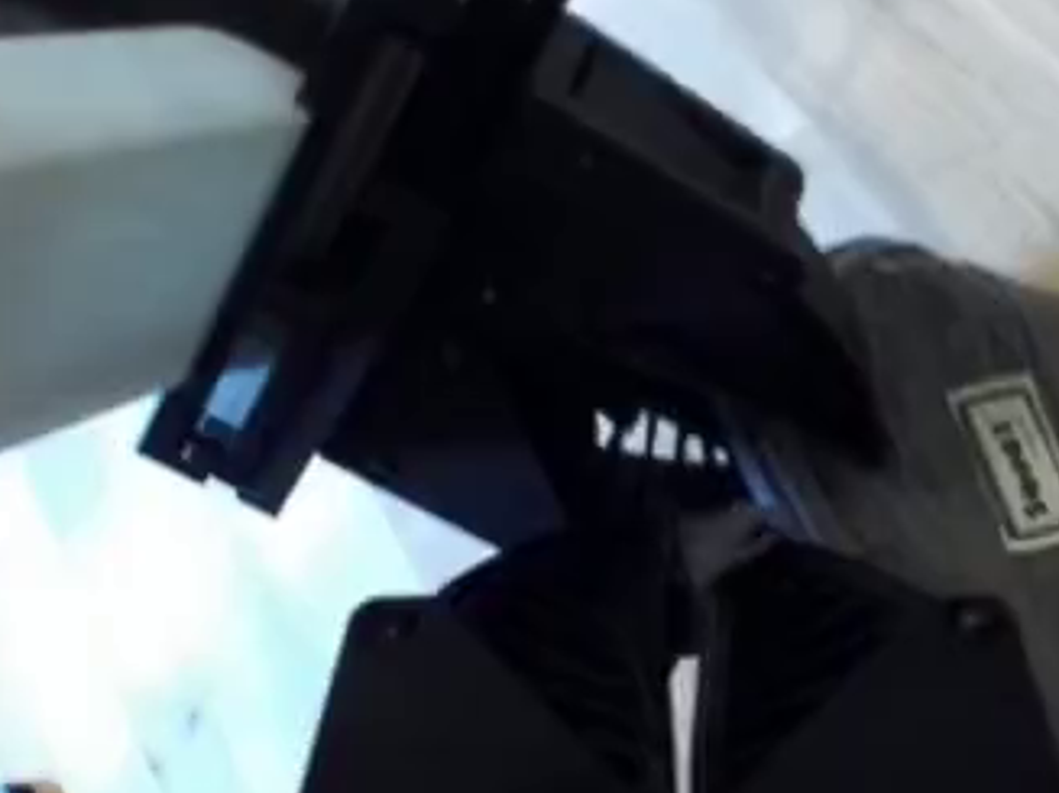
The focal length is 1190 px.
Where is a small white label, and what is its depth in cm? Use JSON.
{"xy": [1041, 509], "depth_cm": 23.7}
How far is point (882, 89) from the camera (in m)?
0.328
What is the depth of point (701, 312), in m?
0.195
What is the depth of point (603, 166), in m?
0.178
